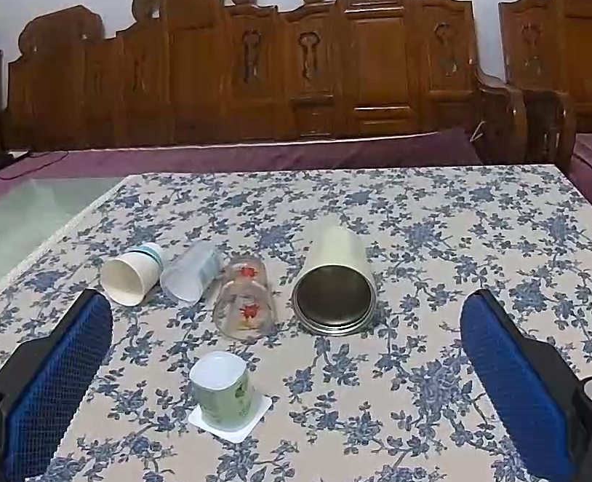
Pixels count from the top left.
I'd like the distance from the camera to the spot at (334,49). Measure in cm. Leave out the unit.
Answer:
147.3
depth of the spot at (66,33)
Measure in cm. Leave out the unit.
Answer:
167.5
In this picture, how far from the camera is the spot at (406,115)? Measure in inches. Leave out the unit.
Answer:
58.1
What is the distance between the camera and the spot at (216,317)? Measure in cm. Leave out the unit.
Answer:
53.9
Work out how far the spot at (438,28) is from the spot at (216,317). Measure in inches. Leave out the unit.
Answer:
51.4
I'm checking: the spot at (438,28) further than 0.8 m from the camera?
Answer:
yes
